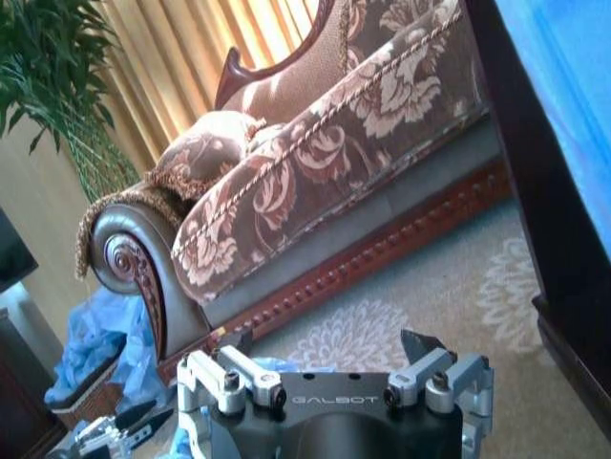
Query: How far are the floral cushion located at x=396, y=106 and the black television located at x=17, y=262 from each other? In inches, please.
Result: 94.3 in.
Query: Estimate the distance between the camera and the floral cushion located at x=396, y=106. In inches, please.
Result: 28.8 in.
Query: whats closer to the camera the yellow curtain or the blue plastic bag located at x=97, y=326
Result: The blue plastic bag.
